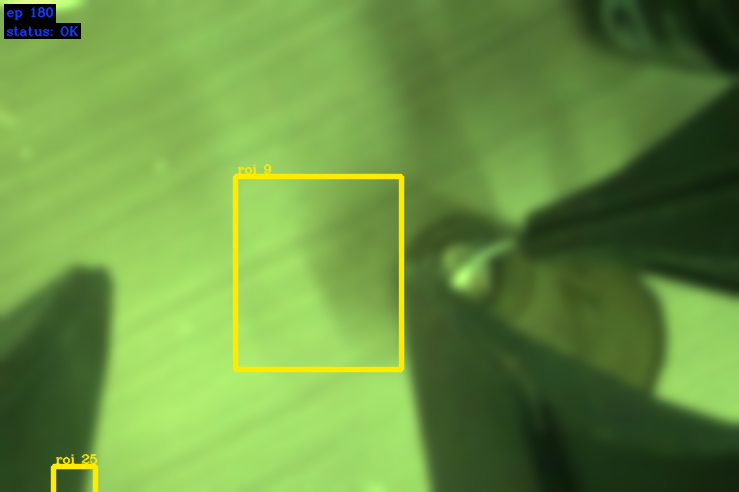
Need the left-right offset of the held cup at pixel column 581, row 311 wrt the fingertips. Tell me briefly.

Roughly 11.9 cm to the right for the held cup at pixel column 581, row 311.

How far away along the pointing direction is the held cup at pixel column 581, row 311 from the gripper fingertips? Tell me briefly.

About 6.2 cm along the axis.

